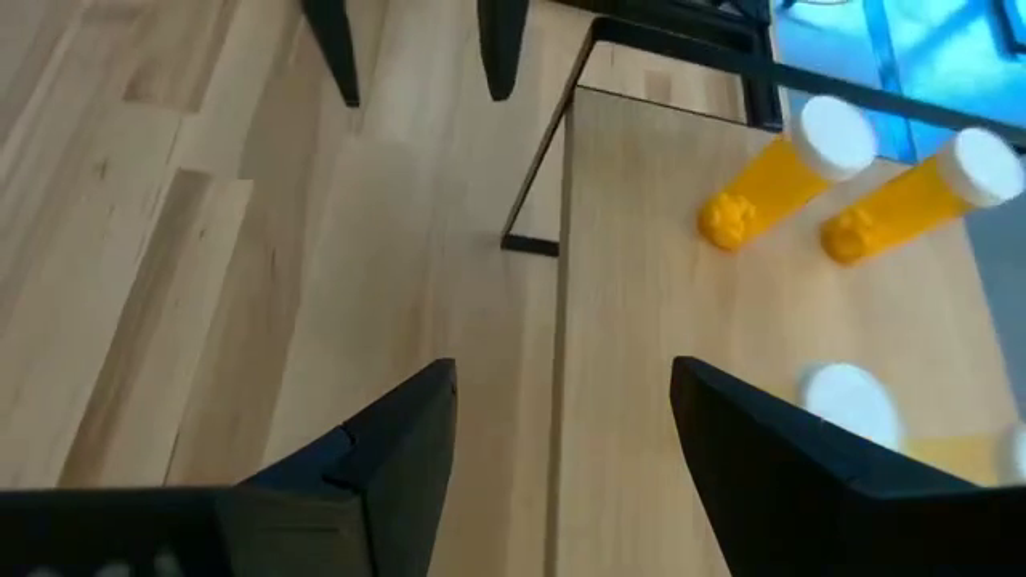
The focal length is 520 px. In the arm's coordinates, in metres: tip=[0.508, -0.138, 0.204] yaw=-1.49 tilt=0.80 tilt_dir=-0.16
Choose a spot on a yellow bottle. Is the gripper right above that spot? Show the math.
Yellow bottle: at (818, 157)
Spot straight below the gripper: (452, 464)
Offset right in the picture ≈ 0.078 m
Offset up in the picture ≈ 0.071 m
Picture right, in the arm's axes = (cos(yaw), sin(yaw)) = (cos(-1.49), sin(-1.49)) = (0.081, -0.997)
Picture up, in the arm's axes = (-sin(yaw), cos(yaw)) = (0.997, 0.081)
Move = offset right × picture right + offset up × picture up = 0.078 × (0.081, -0.997) + 0.071 × (0.997, 0.081) = (0.077, -0.072) m
Goal = tip + move = (0.508, -0.138) + (0.077, -0.072) = (0.585, -0.210) m
Length of the move = √(0.077² + (-0.072)²) = 0.105 m
Lined up (within 0.02 m)? 0.105 ≥ 0.02, so no
